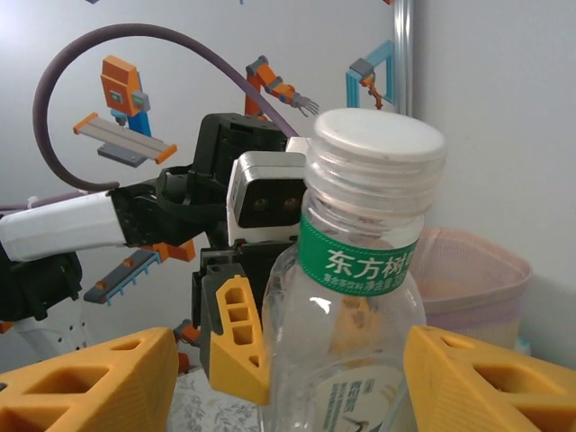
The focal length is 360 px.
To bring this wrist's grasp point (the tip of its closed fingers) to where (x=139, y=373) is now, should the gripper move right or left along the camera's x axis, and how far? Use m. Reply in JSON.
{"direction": "left", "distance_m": 0.031}

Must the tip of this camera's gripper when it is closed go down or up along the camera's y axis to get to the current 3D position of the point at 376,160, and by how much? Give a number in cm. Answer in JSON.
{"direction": "up", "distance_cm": 4.8}

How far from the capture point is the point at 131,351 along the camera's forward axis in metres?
0.08

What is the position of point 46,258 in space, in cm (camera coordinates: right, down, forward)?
(-28.3, 5.1, 40.9)

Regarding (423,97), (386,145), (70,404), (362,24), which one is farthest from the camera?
(423,97)

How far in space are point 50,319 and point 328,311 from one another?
0.44 metres

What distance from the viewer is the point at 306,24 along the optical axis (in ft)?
2.59

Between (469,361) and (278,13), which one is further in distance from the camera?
(278,13)

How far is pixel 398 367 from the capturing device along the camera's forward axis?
0.377 feet

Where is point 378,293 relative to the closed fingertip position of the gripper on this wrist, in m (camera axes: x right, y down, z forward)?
(0.028, -0.009, 0.019)

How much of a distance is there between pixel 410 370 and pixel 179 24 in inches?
30.35

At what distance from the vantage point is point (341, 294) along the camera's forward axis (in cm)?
11.5

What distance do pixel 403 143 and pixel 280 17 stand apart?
0.79 metres

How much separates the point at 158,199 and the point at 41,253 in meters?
0.18

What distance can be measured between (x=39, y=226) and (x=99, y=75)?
1.362ft

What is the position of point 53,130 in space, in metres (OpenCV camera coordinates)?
(-0.437, -0.157, 0.652)

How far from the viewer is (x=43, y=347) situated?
0.42m

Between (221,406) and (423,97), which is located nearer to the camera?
(221,406)

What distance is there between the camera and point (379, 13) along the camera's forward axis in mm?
848

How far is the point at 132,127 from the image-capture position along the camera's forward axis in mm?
703

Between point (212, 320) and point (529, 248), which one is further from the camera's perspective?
point (529, 248)

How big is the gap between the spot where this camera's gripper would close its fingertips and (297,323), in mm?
27

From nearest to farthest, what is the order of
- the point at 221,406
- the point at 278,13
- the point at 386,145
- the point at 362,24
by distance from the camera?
the point at 386,145, the point at 221,406, the point at 278,13, the point at 362,24

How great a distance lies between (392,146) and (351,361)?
6.9 cm

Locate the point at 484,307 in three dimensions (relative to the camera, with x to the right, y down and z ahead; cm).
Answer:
(25.3, 11.9, 45.4)

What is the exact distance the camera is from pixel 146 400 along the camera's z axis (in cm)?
7.6

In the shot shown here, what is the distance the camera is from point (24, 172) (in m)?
0.65
